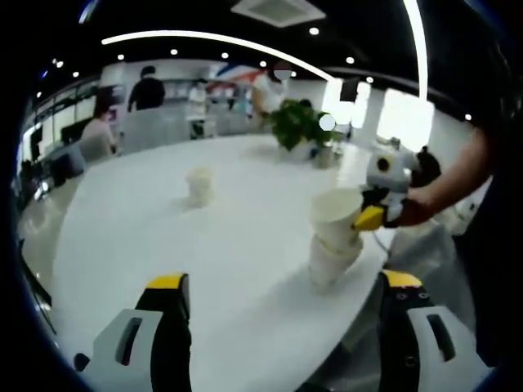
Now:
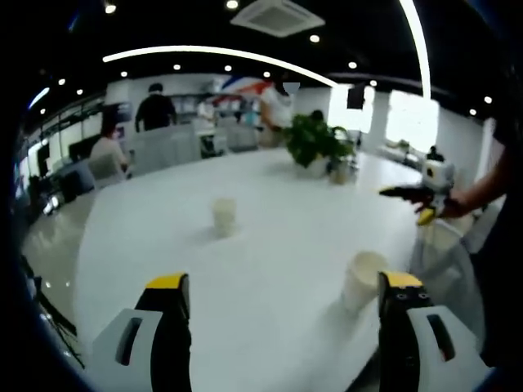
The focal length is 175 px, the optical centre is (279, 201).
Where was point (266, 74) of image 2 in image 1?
[263, 64]
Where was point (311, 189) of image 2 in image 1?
[293, 171]
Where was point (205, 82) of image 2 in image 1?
[200, 68]
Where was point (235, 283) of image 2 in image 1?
[204, 250]
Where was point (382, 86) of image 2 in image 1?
[378, 84]
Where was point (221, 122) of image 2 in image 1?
[212, 108]
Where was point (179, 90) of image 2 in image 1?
[173, 74]
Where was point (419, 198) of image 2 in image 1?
moved
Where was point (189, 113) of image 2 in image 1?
[181, 97]
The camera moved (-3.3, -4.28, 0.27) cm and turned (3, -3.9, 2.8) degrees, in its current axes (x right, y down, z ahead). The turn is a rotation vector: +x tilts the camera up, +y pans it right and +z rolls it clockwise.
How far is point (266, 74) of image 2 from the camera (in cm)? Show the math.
In image 1: (263, 64)
Lens distortion: too large to triangulate
Depth ~ 473.7 cm
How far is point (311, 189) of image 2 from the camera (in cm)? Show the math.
In image 1: (293, 171)
Lens distortion: small
Corrected for the turn = (293, 171) rotated by (-3, 3.9, -2.8) degrees = (304, 179)
Shift in y = 179 - 189 = -10 px
Pixels from centre = 179 - 201 = -22 px
Depth = (focal length * move down - pixels from centre * move ahead) / shift = (175 * (-4.28) - (-22) * 0.27) / (-10) = (-749 - (-5.94)) / (-10) = -743.06 / (-10) = 74.3 cm
